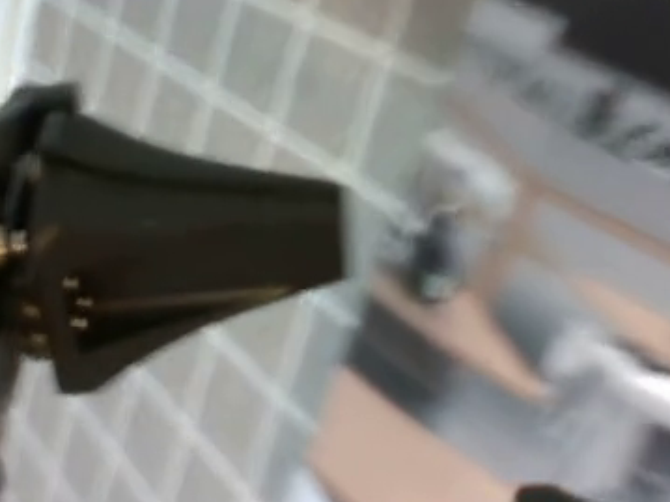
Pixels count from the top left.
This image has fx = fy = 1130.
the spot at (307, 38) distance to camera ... 36.8 centimeters
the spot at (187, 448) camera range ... 41.3 centimeters
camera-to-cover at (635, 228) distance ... 24.0 centimeters
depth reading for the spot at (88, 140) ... 26.0 centimeters
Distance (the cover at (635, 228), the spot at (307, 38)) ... 16.1 centimeters
